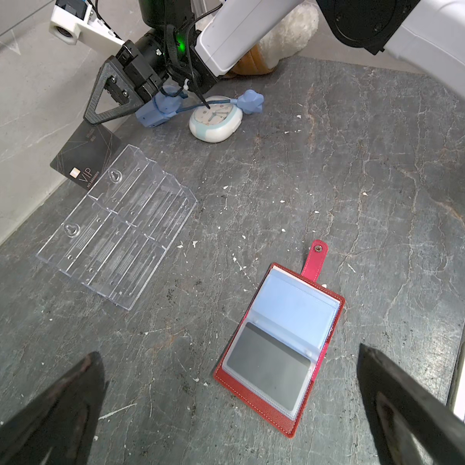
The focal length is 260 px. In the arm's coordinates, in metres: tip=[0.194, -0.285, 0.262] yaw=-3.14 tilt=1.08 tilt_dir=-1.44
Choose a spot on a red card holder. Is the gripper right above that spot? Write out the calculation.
Red card holder: pixel (286, 425)
Spot straight below the gripper: (279, 396)
Offset right in the image: about 0.006 m
Offset up in the image: about -0.024 m
Image right, in the arm's axes = (cos(yaw), sin(yaw)) = (cos(-3.14), sin(-3.14)) = (-1.000, -0.002)
Image up, in the arm's axes = (-sin(yaw), cos(yaw)) = (0.002, -1.000)
Move = offset right * image right + offset up * image up = 0.006 * (-1.000, -0.002) + (-0.024) * (0.002, -1.000) = (-0.006, 0.024) m
Target = tip + move = (0.194, -0.285) + (-0.006, 0.024) = (0.188, -0.261) m
Length of the move = sqrt((-0.006)^2 + 0.024^2) = 0.025 m
Lined up (within 0.02 m)? 0.025 >= 0.02, so no
